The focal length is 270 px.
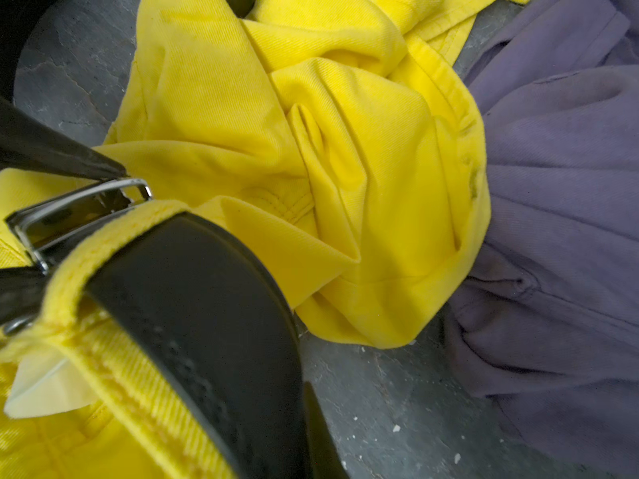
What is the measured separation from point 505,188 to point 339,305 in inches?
4.74

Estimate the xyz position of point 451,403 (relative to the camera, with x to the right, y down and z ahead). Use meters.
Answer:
(0.102, 0.120, 0.223)

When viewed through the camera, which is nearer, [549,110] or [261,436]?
[261,436]

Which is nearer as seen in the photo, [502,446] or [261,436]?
[261,436]

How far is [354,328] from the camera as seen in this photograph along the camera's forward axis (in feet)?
0.617

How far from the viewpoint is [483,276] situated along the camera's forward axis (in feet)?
0.609

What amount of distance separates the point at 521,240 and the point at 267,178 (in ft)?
0.501

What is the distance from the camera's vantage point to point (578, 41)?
241 millimetres

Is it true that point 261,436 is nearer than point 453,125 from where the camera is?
Yes

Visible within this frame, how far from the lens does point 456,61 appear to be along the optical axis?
0.268 meters

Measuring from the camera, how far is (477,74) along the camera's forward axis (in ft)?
0.854

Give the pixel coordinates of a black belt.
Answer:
[210, 310]

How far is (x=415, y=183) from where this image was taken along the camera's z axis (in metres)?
0.187

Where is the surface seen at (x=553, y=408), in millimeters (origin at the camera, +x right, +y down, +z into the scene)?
(136, 93, 175)

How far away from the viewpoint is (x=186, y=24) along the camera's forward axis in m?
0.151

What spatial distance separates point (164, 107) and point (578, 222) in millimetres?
237

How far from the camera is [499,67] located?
0.236 metres

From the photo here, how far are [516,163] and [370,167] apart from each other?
87mm
